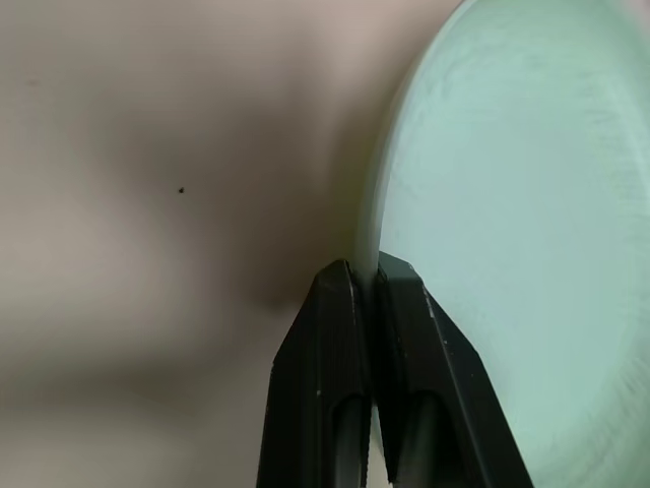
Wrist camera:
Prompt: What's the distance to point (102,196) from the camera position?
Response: ~85 millimeters.

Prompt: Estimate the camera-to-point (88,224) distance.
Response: ~83 millimeters.

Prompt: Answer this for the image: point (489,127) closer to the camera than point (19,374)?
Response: No.

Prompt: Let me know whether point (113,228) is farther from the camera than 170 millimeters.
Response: No.

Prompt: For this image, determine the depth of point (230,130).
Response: ~102 millimeters.

